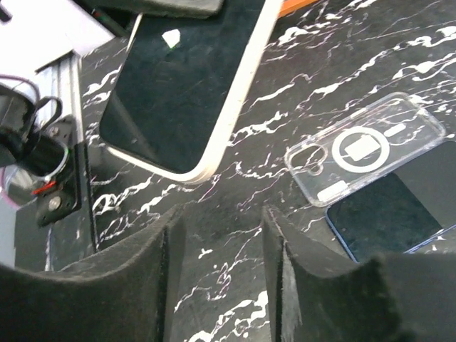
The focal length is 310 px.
> Can you estimate how long the case at 361,147 is?
Around 0.155 m
> The dark phone at 443,188 — depth?
Around 0.282 m
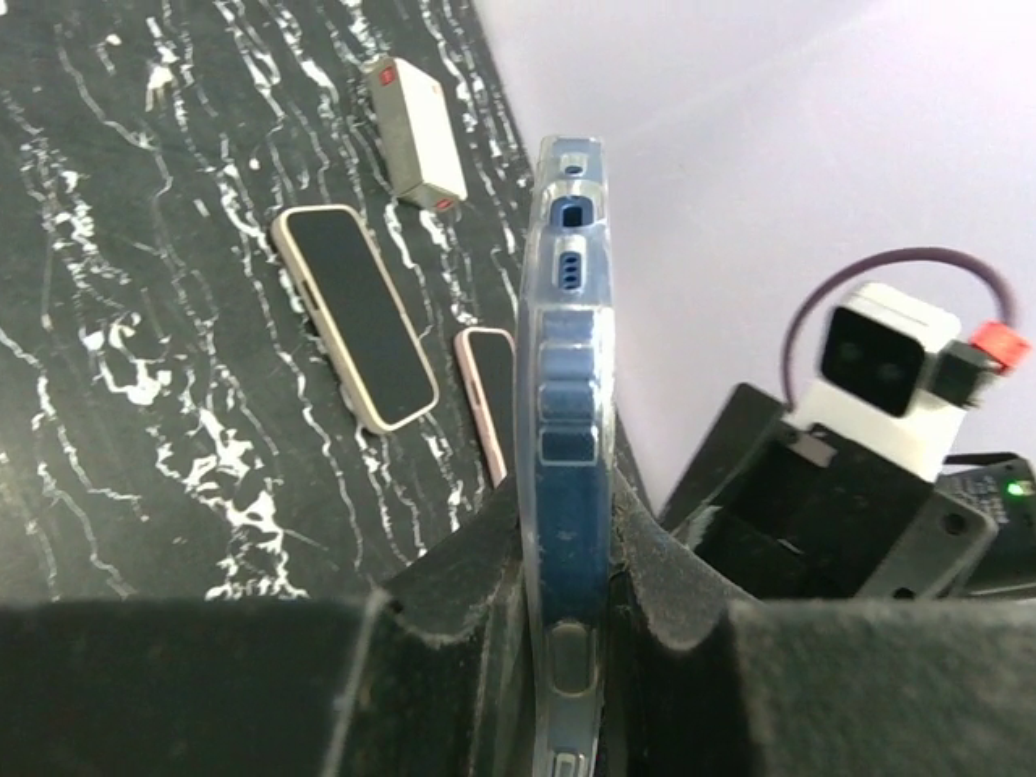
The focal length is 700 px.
> Can you estimate how long the larger phone at 318,233 is?
Around 0.151 m
> The smaller phone at 484,347 — depth?
Around 0.578 m
